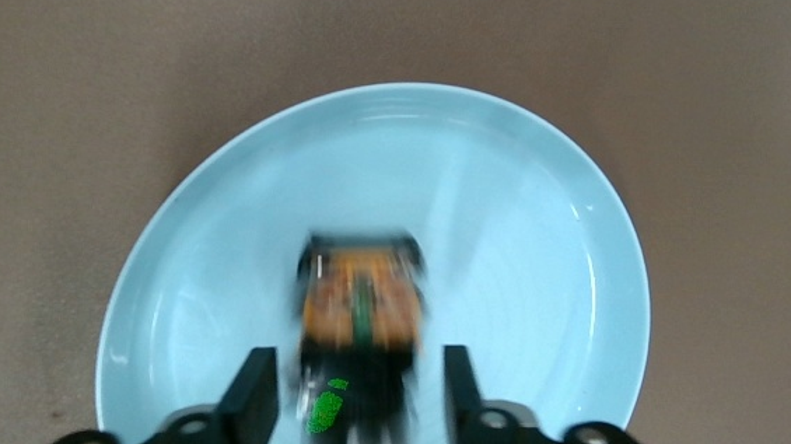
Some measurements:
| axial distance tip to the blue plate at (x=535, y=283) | 3.7 centimetres |
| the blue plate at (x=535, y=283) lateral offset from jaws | Right: 6.2 centimetres |
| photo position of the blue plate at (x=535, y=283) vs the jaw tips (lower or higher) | Higher |
